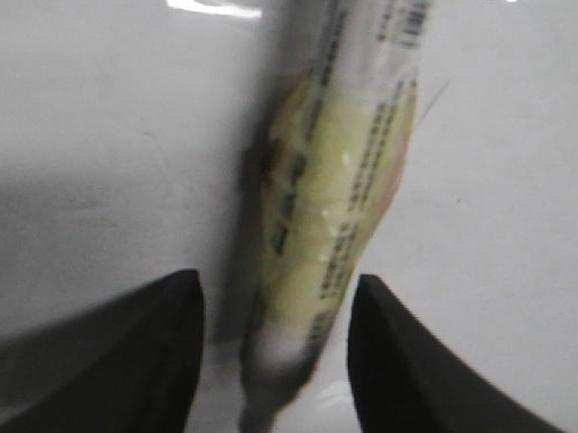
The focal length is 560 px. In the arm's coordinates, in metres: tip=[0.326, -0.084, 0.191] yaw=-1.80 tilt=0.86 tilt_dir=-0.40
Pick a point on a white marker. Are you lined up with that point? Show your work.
White marker: at (340, 211)
Where the gripper would land if lowered vertically: (276, 314)
Gap right in the image ≈ 0.002 m
Gap up in the image ≈ 0.008 m
Image right, in the arm's axes = (cos(yaw), sin(yaw)) = (cos(-1.80), sin(-1.80)) = (-0.227, -0.974)
Image up, in the arm's axes = (-sin(yaw), cos(yaw)) = (0.974, -0.227)
Move = gap right × image right + gap up × image up = 0.002 × (-0.227, -0.974) + 0.008 × (0.974, -0.227) = (0.007, -0.004) m
Target = tip + move = (0.326, -0.084) + (0.007, -0.004) = (0.333, -0.088) m
Distance to move = √(0.007² + (-0.004)²) = 0.008 m
Lined up (within 0.02 m)? 0.008 < 0.02, so yes
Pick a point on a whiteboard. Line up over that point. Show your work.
Whiteboard: at (50, 75)
Where the gripper would land if lowered vertically: (276, 314)
Gap right in the image ≈ -0.046 m
Gap up in the image ≈ 0.030 m
Image right, in the arm's axes = (cos(yaw), sin(yaw)) = (cos(-1.80), sin(-1.80)) = (-0.227, -0.974)
Image up, in the arm's axes = (-sin(yaw), cos(yaw)) = (0.974, -0.227)
Move = gap right × image right + gap up × image up = -0.046 × (-0.227, -0.974) + 0.030 × (0.974, -0.227) = (0.040, 0.038) m
Target = tip + move = (0.326, -0.084) + (0.040, 0.038) = (0.366, -0.046) m
Distance to move = √(0.040² + 0.038²) = 0.055 m
Lined up to begin with (within 0.02 m)? 0.055 ≥ 0.02, so no
